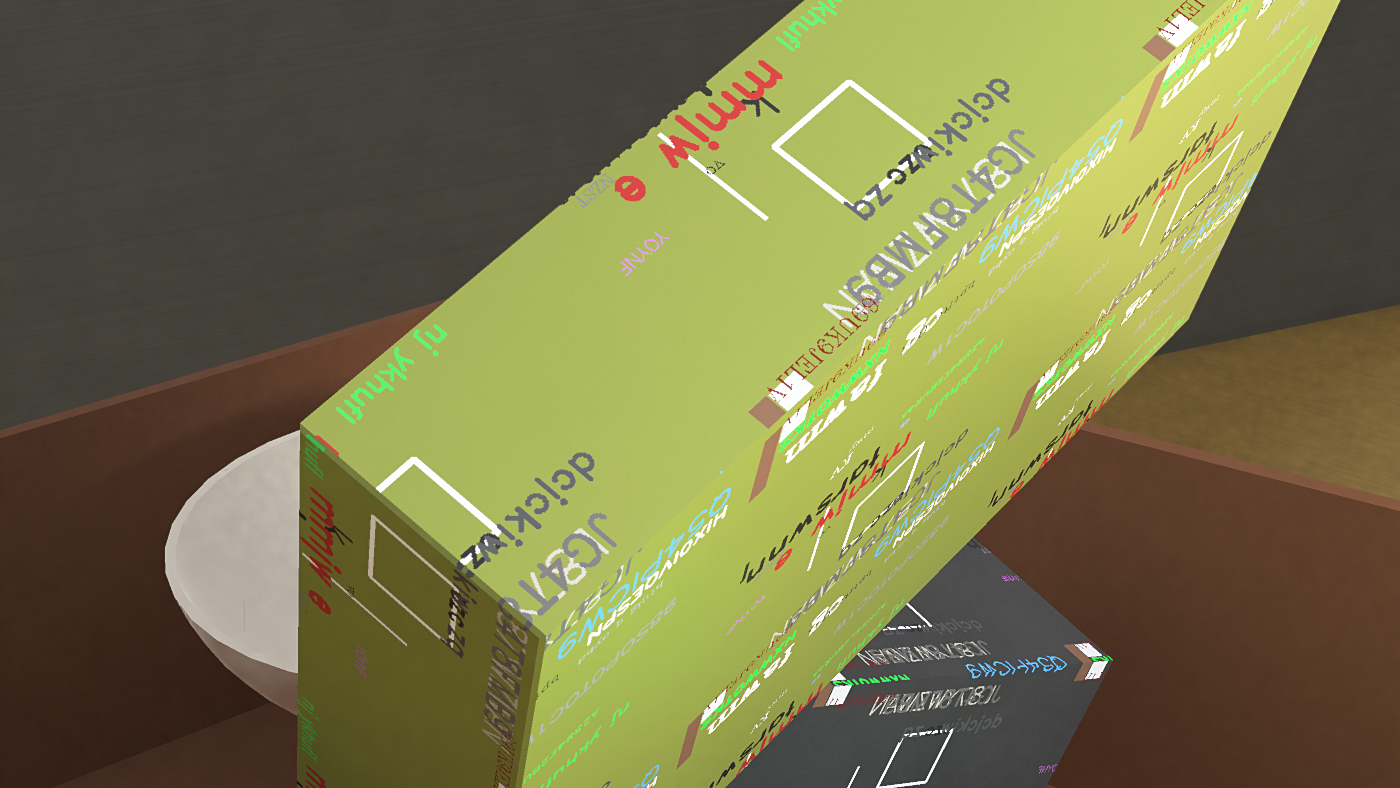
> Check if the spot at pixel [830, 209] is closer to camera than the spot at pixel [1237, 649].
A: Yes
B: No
A
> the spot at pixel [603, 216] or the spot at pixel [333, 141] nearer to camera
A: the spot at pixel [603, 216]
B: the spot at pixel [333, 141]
A
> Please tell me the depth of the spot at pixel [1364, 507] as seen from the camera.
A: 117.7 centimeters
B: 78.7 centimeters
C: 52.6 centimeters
B
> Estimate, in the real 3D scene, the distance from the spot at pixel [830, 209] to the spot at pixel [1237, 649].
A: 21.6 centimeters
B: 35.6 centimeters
B
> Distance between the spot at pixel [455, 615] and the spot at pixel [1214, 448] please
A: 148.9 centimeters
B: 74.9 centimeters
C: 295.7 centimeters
C
